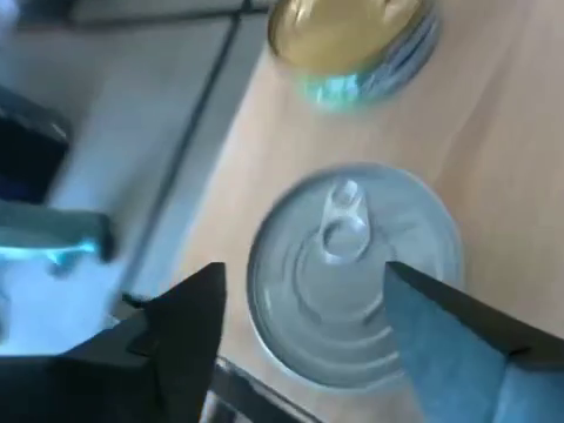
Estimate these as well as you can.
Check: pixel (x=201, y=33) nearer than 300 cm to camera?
yes
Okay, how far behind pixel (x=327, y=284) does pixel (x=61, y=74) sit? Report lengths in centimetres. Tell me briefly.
Estimated 280 cm.
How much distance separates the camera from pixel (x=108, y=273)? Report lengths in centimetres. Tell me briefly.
Close to 189 cm.
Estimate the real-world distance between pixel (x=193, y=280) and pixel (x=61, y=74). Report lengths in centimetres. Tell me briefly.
Straight line: 352 cm.
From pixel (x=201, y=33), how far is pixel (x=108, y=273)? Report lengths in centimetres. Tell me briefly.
About 139 cm.
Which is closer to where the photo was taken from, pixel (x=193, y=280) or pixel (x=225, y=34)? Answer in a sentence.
That's pixel (x=193, y=280).
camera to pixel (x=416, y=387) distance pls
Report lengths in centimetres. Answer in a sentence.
I'd estimate 9 cm.
